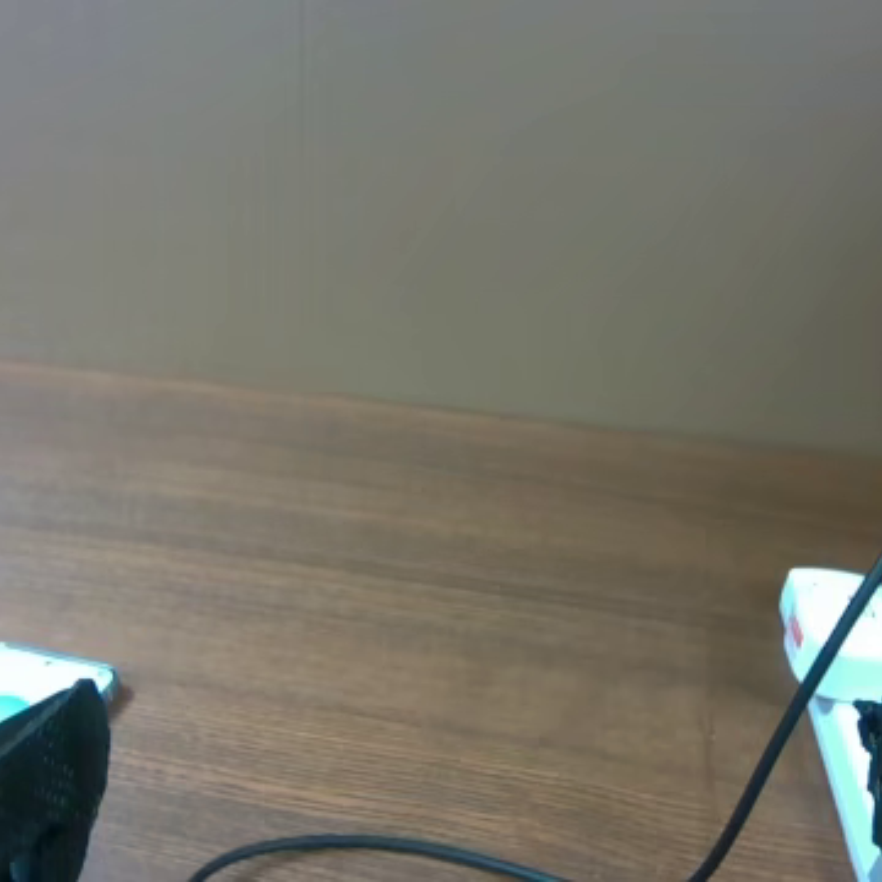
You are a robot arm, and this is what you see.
[request] How far in front of the tool tip does the phone @ (13, 674) sit along the approach axis, ignoring sideways offset (inches)?
[reply] approximately 7.6 inches
[request] Align with the phone @ (13, 674): left or right?
[reply] left
